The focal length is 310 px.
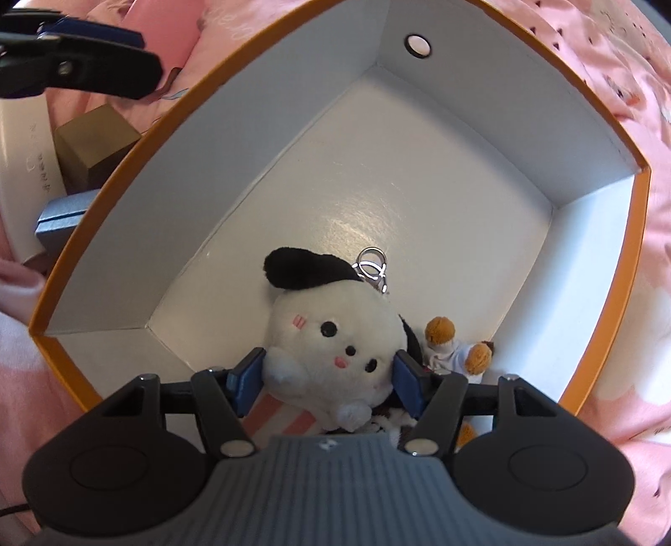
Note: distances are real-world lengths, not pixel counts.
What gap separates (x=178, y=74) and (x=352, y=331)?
262 millimetres

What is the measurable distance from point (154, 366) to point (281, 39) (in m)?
0.195

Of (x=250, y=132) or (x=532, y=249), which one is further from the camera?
(x=532, y=249)

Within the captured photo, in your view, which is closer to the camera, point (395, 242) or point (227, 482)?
point (227, 482)

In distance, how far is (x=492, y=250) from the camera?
0.723 ft

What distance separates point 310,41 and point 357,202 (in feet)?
0.385

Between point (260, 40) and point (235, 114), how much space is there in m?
0.042

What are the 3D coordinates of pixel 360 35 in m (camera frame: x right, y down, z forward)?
(0.021, -0.176, 0.171)

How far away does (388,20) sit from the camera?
0.567ft

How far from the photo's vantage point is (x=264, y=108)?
0.521 ft

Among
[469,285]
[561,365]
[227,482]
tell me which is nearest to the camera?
[227,482]

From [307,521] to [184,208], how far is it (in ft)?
0.548

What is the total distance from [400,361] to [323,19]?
0.181 metres

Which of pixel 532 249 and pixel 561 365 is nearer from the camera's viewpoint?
pixel 561 365

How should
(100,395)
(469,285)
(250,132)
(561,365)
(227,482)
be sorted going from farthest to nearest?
(469,285) > (250,132) > (561,365) > (100,395) > (227,482)

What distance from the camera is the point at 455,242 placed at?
220 millimetres

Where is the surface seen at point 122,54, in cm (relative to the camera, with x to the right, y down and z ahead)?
(-6.5, -7.2, 6.2)

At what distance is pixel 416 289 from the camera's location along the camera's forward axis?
0.217 meters

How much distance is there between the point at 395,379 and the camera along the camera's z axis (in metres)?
0.127

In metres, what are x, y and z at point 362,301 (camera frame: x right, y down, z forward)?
(0.014, 0.008, 0.137)

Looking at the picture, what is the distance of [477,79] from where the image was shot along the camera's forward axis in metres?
0.177

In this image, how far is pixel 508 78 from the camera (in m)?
0.157

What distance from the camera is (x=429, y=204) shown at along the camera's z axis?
222 millimetres
